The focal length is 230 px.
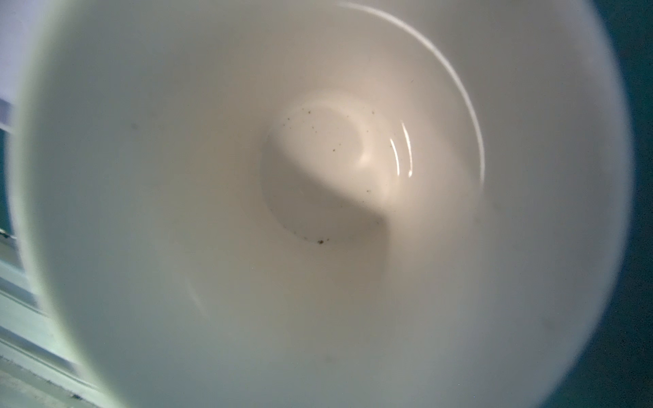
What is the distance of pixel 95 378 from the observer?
0.142 feet

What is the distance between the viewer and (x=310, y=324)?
77 mm

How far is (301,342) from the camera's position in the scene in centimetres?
7.5

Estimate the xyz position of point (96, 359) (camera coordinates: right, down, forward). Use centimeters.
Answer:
(-4.5, 3.1, 4.4)

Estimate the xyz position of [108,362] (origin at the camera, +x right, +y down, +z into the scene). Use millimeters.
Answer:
(-44, 32, 45)

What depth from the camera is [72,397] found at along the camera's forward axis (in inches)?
5.69

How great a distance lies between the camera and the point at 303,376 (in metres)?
0.077

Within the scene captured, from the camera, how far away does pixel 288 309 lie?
7.8 centimetres

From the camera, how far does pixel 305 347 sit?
2.85 inches

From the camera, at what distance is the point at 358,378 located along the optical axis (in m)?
0.068

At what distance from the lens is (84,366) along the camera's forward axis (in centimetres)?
4.3
